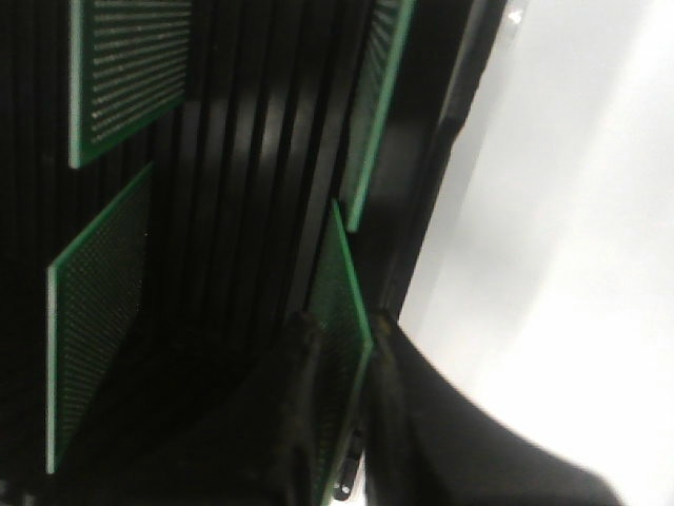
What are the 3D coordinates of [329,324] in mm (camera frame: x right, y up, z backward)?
(-2, -22, -119)

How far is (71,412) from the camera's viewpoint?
13.7 cm

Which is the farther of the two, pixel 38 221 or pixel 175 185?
pixel 38 221

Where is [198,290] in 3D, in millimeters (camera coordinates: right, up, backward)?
(-51, -22, -190)

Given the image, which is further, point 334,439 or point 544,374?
point 544,374

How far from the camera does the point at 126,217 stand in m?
0.158

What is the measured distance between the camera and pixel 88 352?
144 millimetres

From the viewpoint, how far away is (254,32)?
0.502 ft

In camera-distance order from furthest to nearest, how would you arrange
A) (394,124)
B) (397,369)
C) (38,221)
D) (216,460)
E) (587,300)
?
(38,221) > (587,300) > (394,124) > (397,369) > (216,460)

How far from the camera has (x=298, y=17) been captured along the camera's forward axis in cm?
14.8

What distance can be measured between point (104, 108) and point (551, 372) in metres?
0.161

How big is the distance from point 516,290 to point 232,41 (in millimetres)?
123

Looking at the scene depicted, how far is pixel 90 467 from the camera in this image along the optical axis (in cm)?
14.1

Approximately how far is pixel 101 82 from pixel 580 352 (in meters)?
0.164

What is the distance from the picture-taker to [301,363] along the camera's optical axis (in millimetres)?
93

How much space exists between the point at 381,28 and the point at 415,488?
86 mm

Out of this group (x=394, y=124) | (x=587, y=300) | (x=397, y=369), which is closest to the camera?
(x=397, y=369)

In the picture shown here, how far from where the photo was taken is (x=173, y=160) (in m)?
0.175

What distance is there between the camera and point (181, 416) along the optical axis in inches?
6.58

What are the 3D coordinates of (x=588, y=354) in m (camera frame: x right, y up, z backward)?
(0.084, -0.042, -0.176)

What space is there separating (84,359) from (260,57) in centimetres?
9.9

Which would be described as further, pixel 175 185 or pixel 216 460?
pixel 175 185

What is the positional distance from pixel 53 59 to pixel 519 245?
0.555ft
